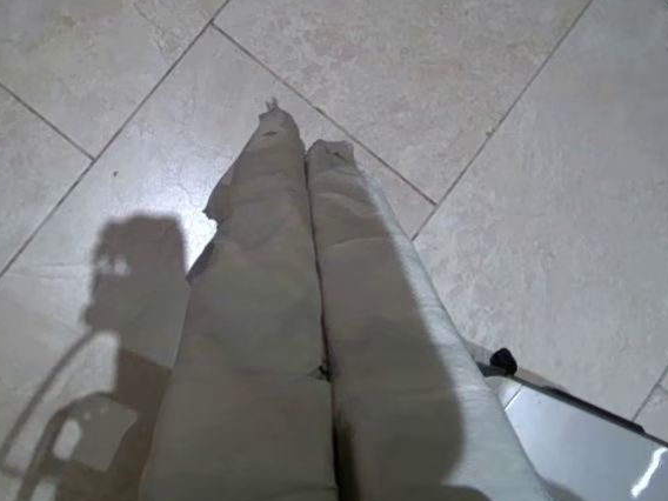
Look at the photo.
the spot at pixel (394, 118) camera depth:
951 mm
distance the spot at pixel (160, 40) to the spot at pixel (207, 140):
135 mm
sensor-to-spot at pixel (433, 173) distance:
958 mm
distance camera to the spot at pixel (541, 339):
978 mm
